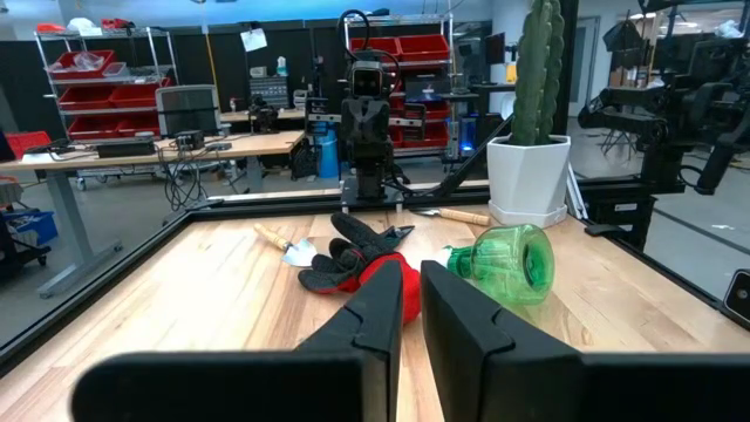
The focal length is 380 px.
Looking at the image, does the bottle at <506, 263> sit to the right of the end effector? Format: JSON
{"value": true}
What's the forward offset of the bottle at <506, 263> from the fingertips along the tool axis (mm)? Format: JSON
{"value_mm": 261}
